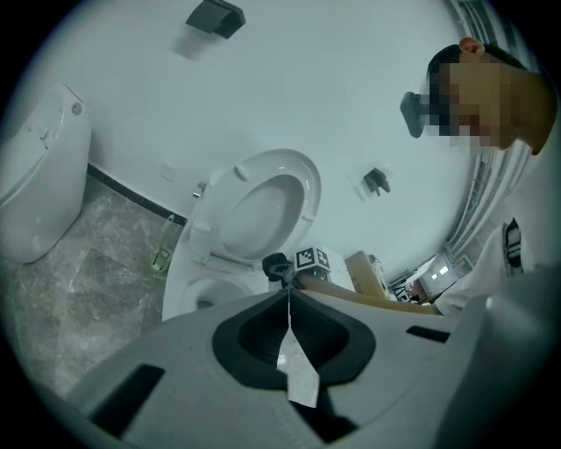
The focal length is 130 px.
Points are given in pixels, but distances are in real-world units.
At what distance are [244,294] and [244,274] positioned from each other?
0.072 metres

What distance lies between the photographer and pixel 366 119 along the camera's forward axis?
503mm

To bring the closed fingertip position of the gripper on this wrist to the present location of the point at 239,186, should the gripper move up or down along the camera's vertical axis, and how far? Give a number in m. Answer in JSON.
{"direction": "up", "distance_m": 0.151}

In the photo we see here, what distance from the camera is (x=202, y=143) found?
49.2cm

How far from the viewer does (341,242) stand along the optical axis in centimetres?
121.6

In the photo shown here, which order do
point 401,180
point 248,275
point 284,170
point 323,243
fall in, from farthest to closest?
1. point 323,243
2. point 401,180
3. point 248,275
4. point 284,170

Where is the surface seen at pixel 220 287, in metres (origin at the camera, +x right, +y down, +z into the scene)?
(-0.230, 0.223, 0.419)

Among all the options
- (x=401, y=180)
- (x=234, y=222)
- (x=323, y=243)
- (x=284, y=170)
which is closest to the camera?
(x=284, y=170)

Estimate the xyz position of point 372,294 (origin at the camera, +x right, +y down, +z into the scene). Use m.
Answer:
(0.859, 0.694, 1.091)

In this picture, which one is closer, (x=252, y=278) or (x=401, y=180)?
(x=252, y=278)

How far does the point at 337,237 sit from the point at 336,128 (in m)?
0.871

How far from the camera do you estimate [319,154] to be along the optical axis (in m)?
0.624

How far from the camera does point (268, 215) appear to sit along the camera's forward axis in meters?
0.435

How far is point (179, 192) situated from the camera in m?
0.627

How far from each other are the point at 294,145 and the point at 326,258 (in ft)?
1.721

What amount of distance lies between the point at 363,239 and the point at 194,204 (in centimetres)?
148.2

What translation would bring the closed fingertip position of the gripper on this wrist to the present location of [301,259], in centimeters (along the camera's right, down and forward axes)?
(3.7, 4.1, 24.3)

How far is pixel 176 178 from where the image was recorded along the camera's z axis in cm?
57.1

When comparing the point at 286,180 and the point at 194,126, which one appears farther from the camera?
the point at 194,126

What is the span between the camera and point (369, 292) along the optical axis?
111.9 centimetres

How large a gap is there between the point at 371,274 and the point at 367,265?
106 mm

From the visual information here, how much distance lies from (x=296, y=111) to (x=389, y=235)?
5.026ft

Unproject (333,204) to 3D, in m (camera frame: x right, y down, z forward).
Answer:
(0.329, -0.134, 0.872)

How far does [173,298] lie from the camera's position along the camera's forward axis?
254mm

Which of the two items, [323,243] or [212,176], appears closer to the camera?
[212,176]

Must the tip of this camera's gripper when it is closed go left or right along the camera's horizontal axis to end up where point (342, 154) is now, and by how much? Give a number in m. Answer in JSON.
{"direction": "right", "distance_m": 0.298}

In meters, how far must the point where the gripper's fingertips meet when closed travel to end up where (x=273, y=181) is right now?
0.315
